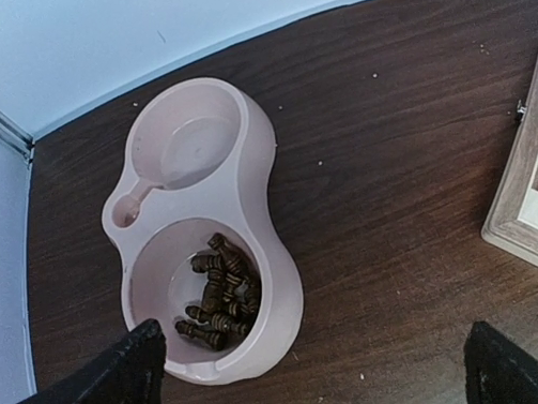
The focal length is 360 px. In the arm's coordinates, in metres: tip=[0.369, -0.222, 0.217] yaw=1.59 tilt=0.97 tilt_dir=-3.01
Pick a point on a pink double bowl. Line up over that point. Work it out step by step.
Pink double bowl: at (199, 151)
Going straight down, the gripper lands at: (352, 350)
Gap right in the image ≈ -0.155 m
Gap up in the image ≈ 0.194 m
Image right, in the arm's axes = (cos(yaw), sin(yaw)) = (cos(1.59), sin(1.59)) = (-0.019, 1.000)
Image up, in the arm's axes = (-sin(yaw), cos(yaw)) = (-1.000, -0.019)
Move = gap right · image right + gap up · image up = -0.155 · (-0.019, 1.000) + 0.194 · (-1.000, -0.019) = (-0.191, -0.159) m
Target = tip + move = (0.369, -0.222) + (-0.191, -0.159) = (0.178, -0.381) m
Distance to move = √((-0.191)² + (-0.159)²) = 0.249 m
Already lined up (within 0.02 m)? 0.249 ≥ 0.02, so no
